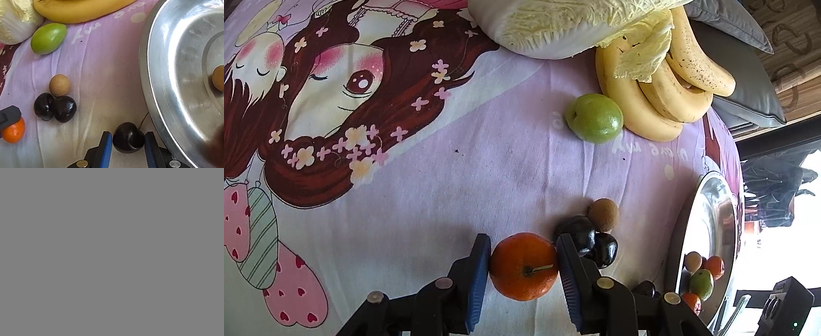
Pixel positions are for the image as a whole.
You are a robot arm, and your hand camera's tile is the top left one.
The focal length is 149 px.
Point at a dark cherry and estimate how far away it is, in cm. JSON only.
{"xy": [127, 140], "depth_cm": 11.7}
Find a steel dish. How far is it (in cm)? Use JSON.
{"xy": [148, 76], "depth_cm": 11.1}
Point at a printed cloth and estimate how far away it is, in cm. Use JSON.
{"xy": [100, 61], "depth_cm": 15.9}
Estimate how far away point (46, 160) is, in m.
0.145
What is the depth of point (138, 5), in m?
0.172
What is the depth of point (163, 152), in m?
0.094
